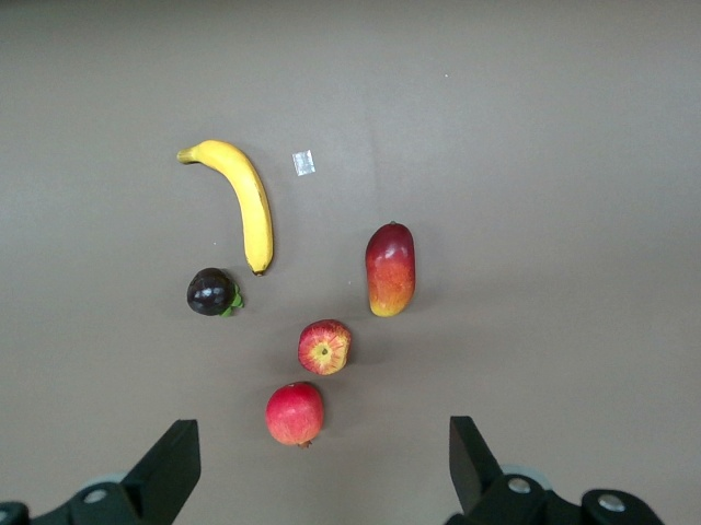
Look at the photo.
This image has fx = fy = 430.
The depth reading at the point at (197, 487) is 24.6 in.
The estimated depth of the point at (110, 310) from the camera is 23.3 in.
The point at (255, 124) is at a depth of 21.7 in.
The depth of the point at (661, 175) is 21.5 in.
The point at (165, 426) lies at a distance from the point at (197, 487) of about 4.2 in.
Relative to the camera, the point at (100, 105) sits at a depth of 21.8 in.
